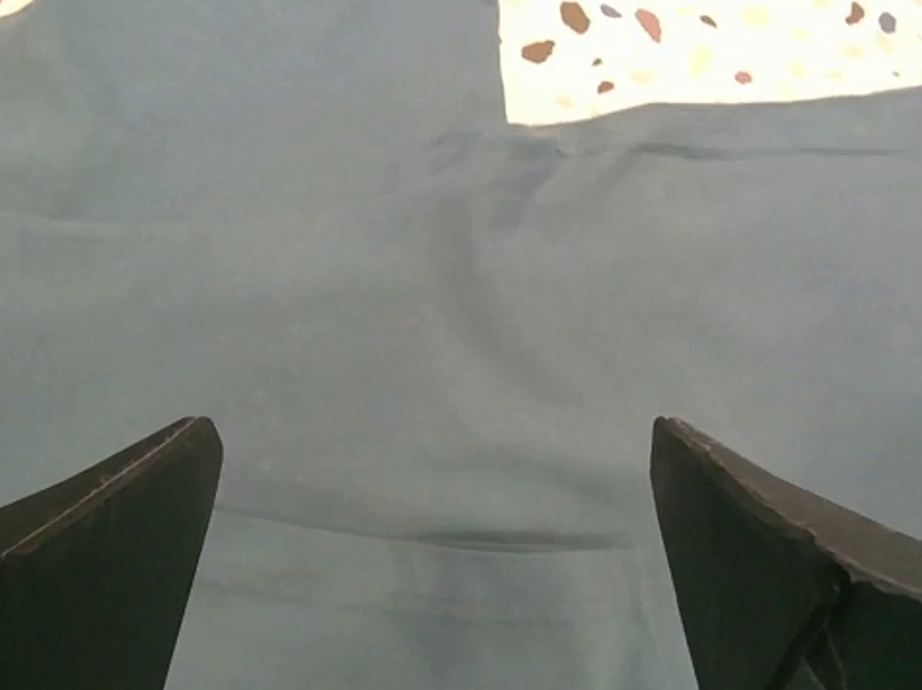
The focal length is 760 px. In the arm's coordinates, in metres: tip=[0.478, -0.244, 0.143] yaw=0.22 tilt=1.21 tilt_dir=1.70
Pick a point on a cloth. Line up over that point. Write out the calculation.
Cloth: pixel (432, 317)
Spot straight below the gripper: (356, 506)
Offset right in the picture ≈ 0.025 m
Offset up in the picture ≈ 0.072 m
Picture right, in the arm's axes = (cos(yaw), sin(yaw)) = (cos(0.22), sin(0.22)) = (0.976, 0.218)
Picture up, in the arm's axes = (-sin(yaw), cos(yaw)) = (-0.218, 0.976)
Move = offset right × picture right + offset up × picture up = 0.025 × (0.976, 0.218) + 0.072 × (-0.218, 0.976) = (0.009, 0.076) m
New position = tip + move = (0.478, -0.244) + (0.009, 0.076) = (0.487, -0.168) m
Length of the move = √(0.009² + 0.076²) = 0.077 m
Lined up before moving (within 0.02 m)? 0.077 ≥ 0.02, so no
